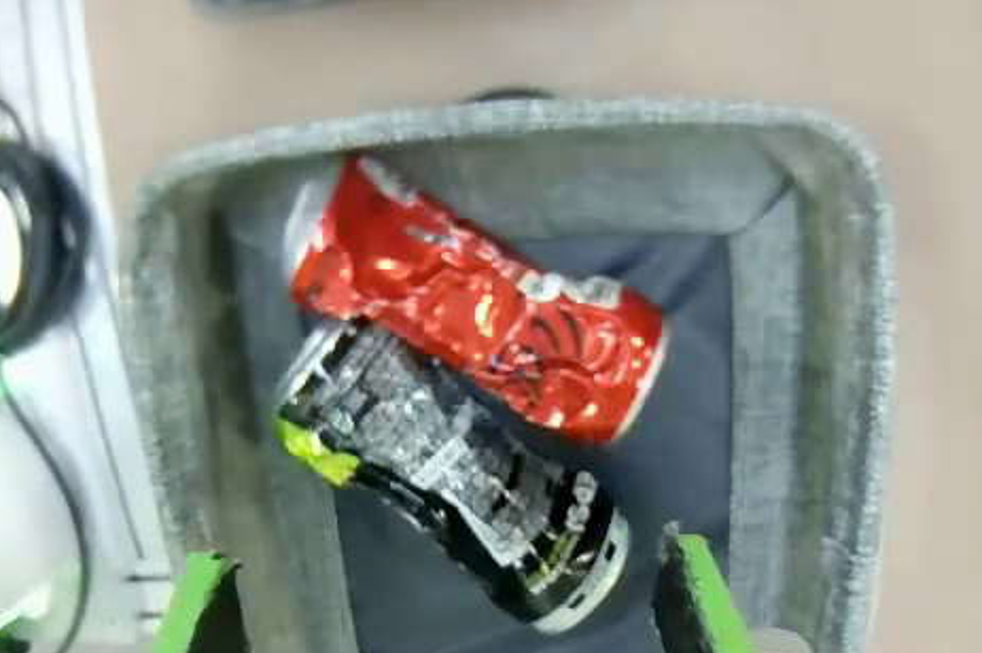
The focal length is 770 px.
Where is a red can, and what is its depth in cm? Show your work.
Pixel: (480, 299)
Edges: (314, 223), (647, 387)
Size in pixels = √((647 - 314)² + (387 - 223)²) = 371 px
True size ≈ 11.9 cm
Distance from the camera = focal length · true size / size in pixels = 770 · 11.9 / 371 = 24.7 cm
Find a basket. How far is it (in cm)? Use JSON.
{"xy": [838, 287], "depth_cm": 21.5}
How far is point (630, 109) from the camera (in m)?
0.183
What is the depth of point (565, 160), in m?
0.255
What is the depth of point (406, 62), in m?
0.267
